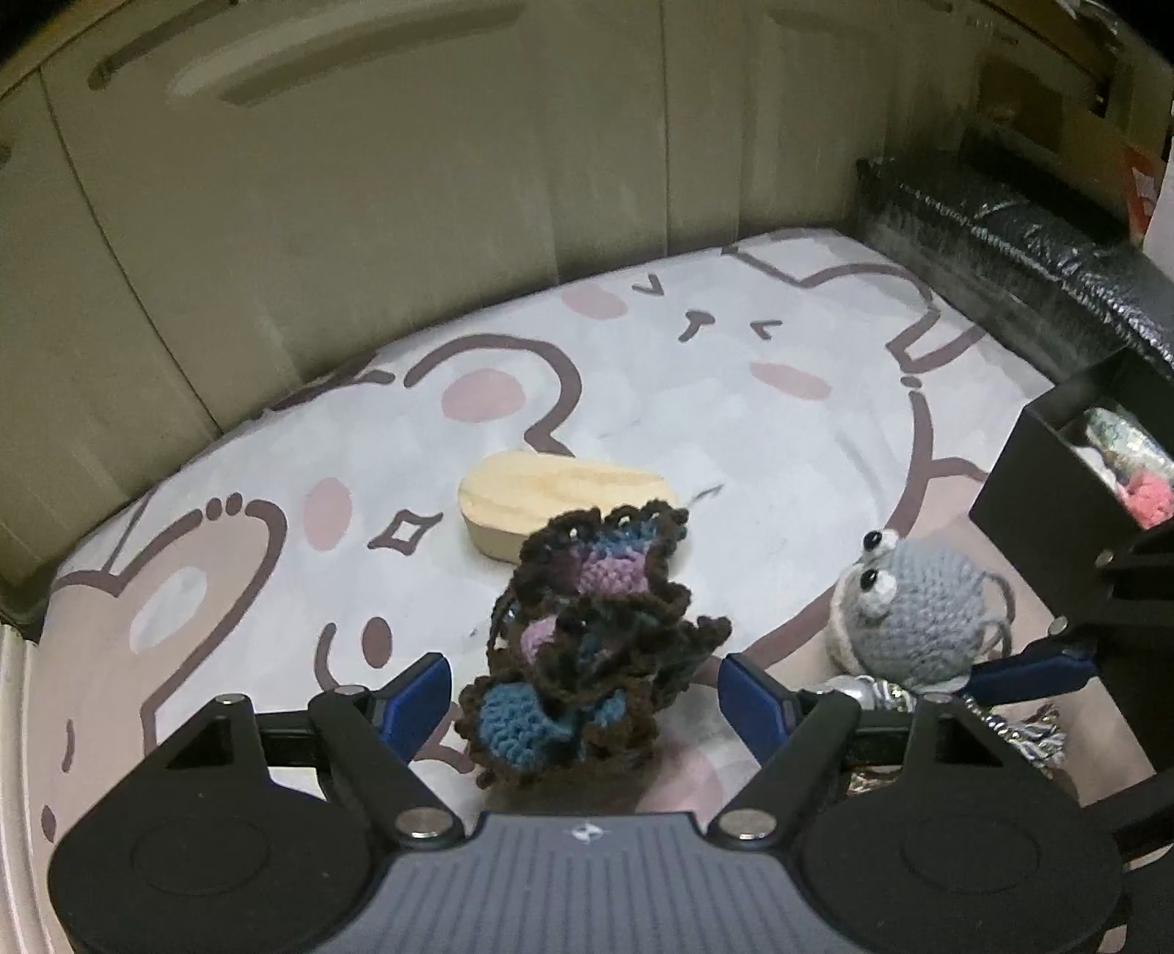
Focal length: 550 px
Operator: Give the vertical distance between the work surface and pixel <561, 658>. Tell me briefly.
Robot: Its height is 2.5 inches.
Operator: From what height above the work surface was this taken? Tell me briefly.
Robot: It's 7.4 inches up.
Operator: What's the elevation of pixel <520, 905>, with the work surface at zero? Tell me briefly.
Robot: Its height is 5.1 inches.
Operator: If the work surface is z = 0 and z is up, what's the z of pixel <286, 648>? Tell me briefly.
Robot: Its height is 0.0 inches.
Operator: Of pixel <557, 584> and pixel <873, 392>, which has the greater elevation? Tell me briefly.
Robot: Pixel <557, 584> is higher.
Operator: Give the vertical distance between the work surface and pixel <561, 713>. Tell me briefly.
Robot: Its height is 2.0 inches.
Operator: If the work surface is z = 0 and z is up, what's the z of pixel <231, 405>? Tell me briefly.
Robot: Its height is 0.7 inches.
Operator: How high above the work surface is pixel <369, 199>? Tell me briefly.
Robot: It's 4.2 inches up.
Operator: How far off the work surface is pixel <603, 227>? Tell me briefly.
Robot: It's 1.5 inches up.
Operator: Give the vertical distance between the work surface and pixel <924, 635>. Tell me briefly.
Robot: Its height is 2.0 inches.
